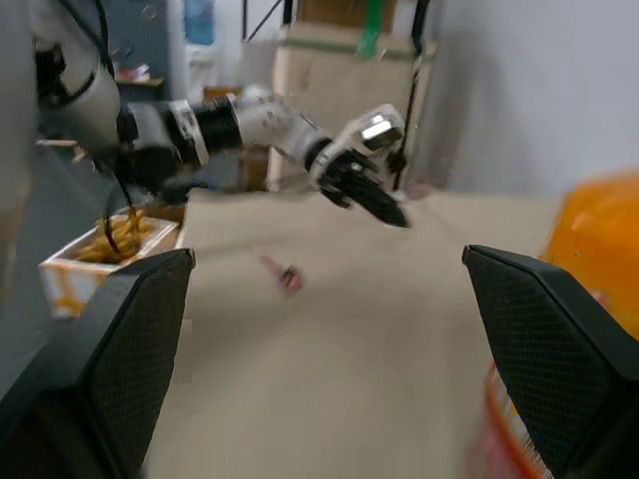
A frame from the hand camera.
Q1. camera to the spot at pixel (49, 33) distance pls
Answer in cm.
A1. Its depth is about 28.7 centimetres.

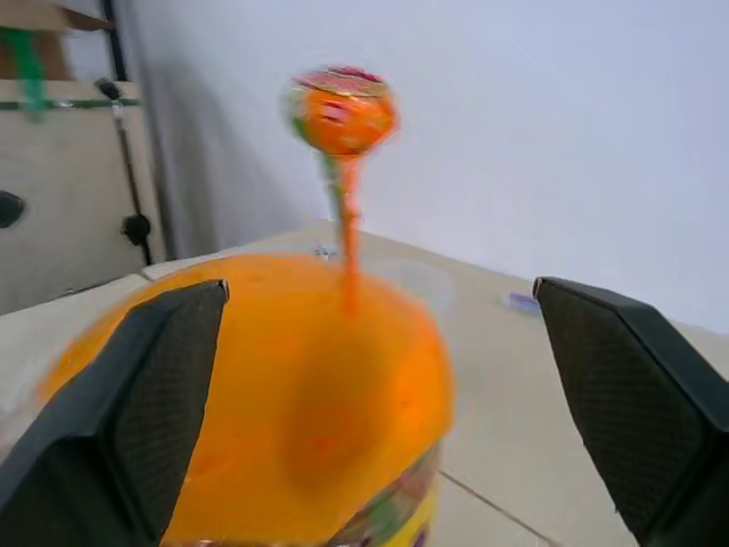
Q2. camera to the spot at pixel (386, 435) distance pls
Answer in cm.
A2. Its depth is about 13.1 centimetres.

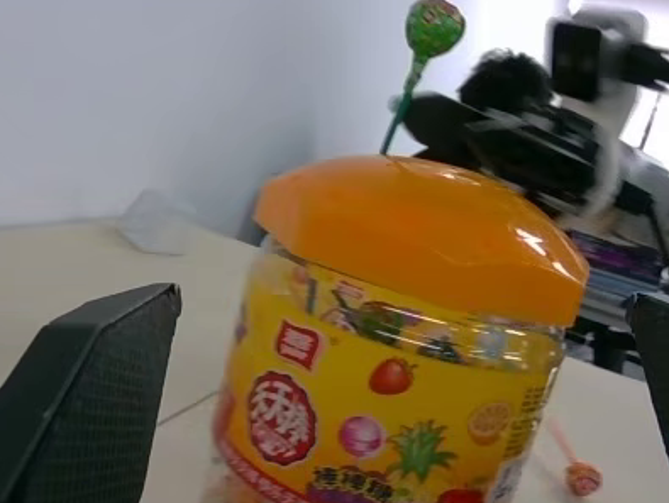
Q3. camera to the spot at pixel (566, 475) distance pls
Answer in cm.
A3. Its depth is about 49.5 centimetres.

